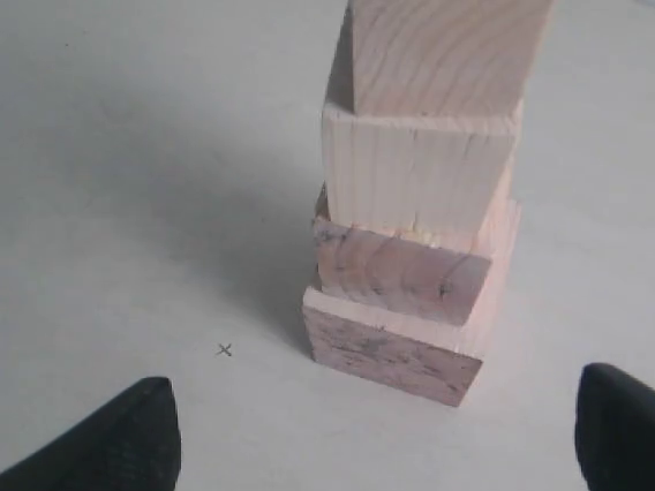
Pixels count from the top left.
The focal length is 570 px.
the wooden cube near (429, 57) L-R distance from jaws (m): right 0.01
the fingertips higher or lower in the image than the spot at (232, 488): higher
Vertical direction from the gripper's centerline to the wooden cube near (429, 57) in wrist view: up
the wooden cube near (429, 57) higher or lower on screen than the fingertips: higher
